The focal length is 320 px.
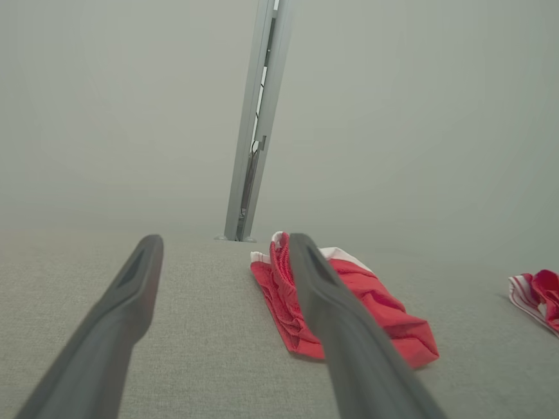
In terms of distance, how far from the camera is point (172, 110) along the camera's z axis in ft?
2.185

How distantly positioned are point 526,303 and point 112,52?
826mm

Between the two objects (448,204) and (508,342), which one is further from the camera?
(448,204)

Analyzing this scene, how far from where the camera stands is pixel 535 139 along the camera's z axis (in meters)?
0.882

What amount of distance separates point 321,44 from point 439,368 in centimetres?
63.3

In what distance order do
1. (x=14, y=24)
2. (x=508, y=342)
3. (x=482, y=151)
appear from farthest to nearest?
(x=482, y=151), (x=14, y=24), (x=508, y=342)

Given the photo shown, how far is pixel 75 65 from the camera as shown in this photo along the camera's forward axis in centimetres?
58.9

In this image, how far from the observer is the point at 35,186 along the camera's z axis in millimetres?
651

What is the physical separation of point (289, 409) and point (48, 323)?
218mm

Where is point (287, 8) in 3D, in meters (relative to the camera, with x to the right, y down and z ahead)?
(0.016, -0.409, 0.657)

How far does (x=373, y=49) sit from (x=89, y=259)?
69.6 cm

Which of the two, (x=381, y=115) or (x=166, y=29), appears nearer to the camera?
(x=166, y=29)

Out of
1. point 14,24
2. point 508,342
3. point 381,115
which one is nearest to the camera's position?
point 508,342

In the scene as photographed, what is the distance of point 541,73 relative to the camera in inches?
32.27

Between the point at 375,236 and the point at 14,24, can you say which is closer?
the point at 14,24

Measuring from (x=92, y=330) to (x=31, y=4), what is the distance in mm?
765

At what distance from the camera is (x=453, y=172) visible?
87.1 centimetres

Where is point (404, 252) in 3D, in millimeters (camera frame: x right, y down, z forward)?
(344, 123, 936)

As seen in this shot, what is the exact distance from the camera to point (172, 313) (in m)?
0.296

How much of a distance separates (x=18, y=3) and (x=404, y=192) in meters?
0.945

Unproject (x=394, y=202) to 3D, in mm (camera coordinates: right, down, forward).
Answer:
(294, -16, 872)

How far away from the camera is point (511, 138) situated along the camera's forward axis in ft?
2.843

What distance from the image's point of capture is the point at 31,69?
57.2 cm
